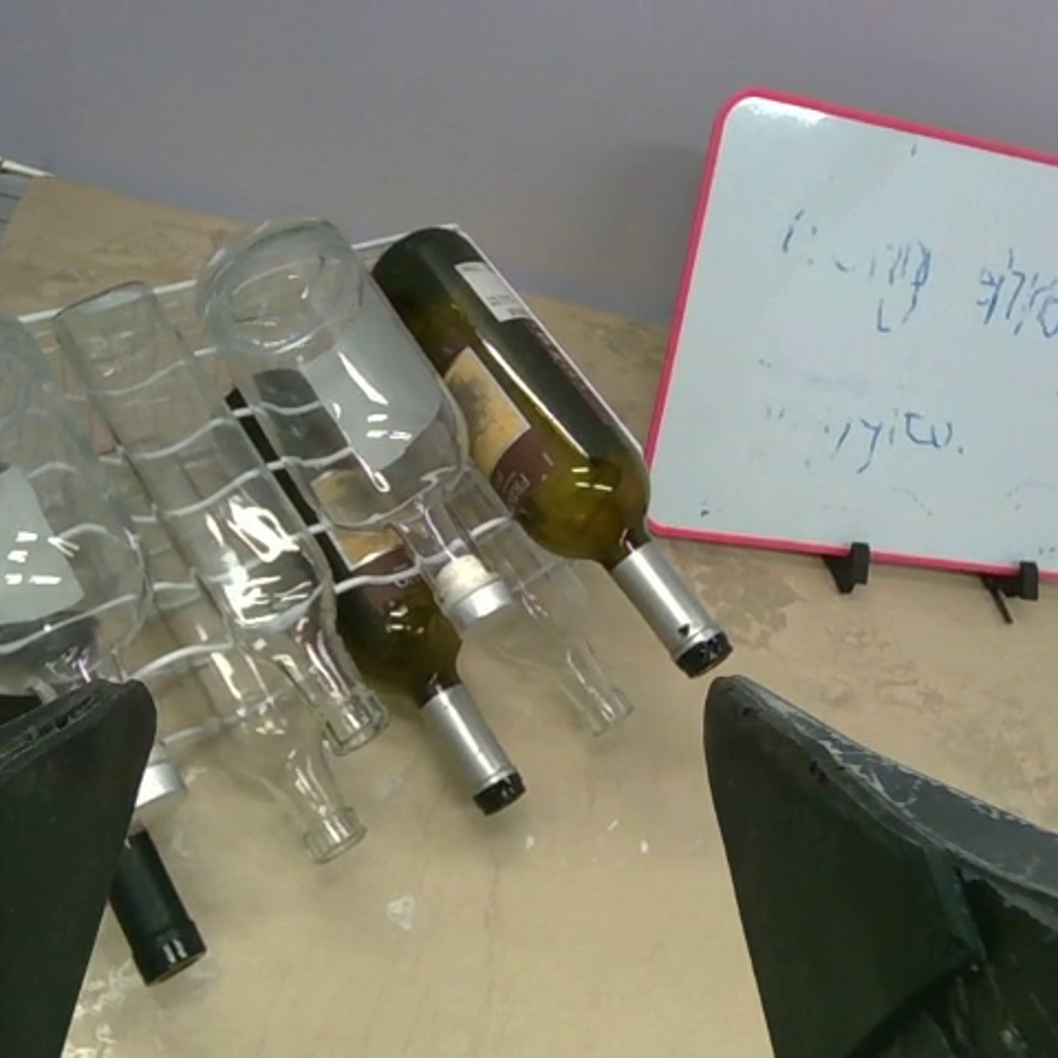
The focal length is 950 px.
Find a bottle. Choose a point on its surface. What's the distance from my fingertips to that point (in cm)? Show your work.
Where the fingertips would meet: at (422, 699), depth ≈ 14.8 cm
Bottle: at (552, 446), depth ≈ 49.0 cm
Forward = object depth - fingertip depth = 49.0 - 14.8 = 34.2 cm
Right of the fingertips ≈ 4.9 cm
Down from the fingertips ≈ -7.2 cm
Total distance = √(forward² + right² + down²) = √(34.2² + 4.9² + (-7.2)²) = 35.3 cm
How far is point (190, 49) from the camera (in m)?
0.67
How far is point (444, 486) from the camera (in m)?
0.49
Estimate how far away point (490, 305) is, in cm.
51.8
